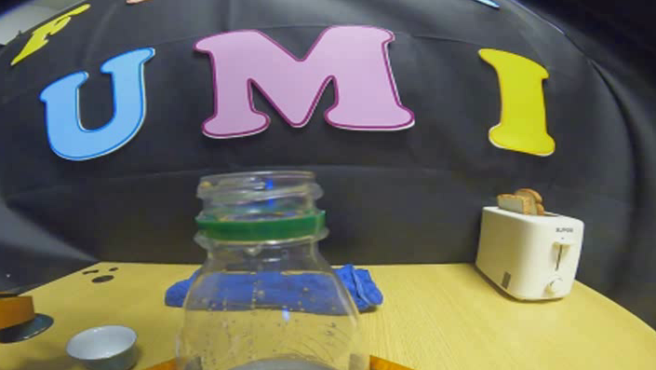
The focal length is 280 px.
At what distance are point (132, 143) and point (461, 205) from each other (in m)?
0.70

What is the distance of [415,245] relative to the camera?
57.9 cm

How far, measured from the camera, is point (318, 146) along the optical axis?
516mm

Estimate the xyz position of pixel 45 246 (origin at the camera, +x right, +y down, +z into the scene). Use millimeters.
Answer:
(-649, 90, 383)

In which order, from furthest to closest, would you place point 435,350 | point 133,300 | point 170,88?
point 170,88 > point 133,300 > point 435,350

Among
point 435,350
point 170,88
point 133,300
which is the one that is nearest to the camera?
point 435,350

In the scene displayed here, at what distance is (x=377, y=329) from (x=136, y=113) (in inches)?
23.70

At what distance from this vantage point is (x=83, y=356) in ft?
0.51

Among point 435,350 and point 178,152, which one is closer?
point 435,350

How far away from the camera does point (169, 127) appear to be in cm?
47.2

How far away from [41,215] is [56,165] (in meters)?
0.14

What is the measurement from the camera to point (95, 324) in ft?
0.85

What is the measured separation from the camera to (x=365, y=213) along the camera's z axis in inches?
21.80

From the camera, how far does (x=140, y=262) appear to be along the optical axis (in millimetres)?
546

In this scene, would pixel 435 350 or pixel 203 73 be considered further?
pixel 203 73

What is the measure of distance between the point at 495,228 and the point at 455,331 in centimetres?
27.9

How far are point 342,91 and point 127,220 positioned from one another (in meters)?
0.55

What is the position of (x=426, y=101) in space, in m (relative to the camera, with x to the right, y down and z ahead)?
(0.204, -0.209, 0.511)

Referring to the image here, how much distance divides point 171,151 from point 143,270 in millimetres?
310

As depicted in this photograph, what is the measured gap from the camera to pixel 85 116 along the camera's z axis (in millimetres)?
399

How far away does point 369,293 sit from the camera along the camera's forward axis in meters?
0.38

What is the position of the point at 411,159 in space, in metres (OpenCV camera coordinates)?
(0.165, -0.066, 0.536)
